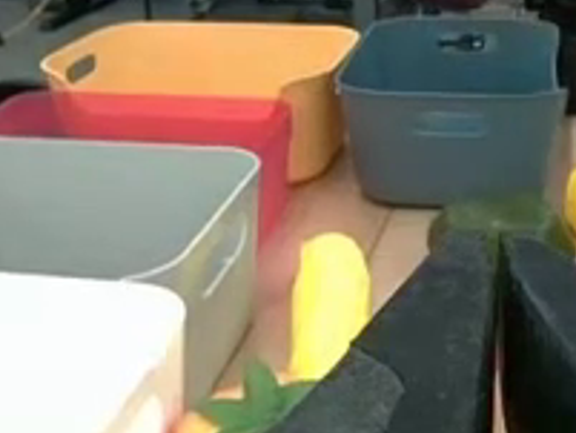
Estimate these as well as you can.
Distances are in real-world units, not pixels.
Query: Between pixel (55, 202) and pixel (299, 219), how far is it?
Result: Best guess: 0.150m.
Query: farther from camera: pixel (118, 288) or pixel (55, 202)?
Result: My answer is pixel (55, 202).
Query: Determine the distance from pixel (202, 417) to pixel (127, 104).
Result: About 0.340m, straight-line.
